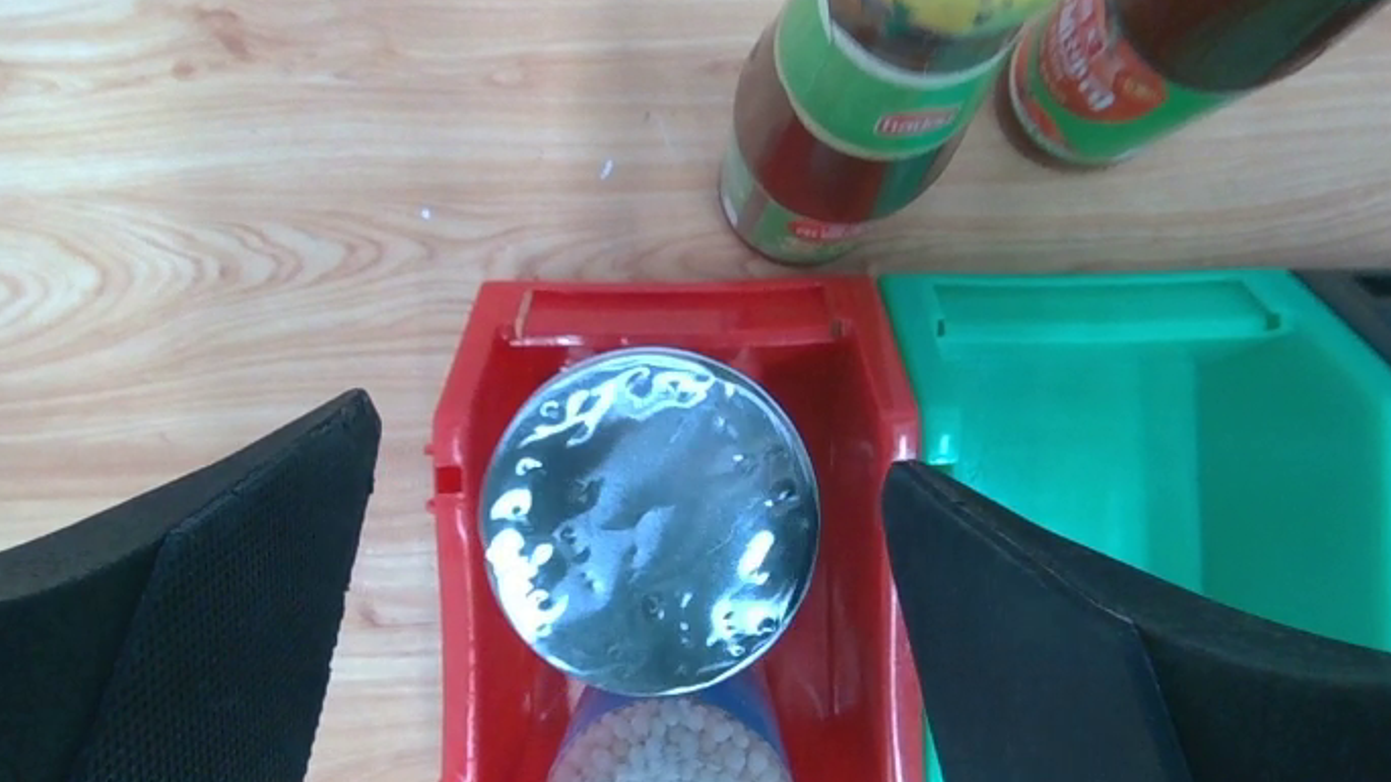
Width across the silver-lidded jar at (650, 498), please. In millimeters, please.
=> 56 millimetres.
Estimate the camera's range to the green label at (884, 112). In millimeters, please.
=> 153 millimetres.
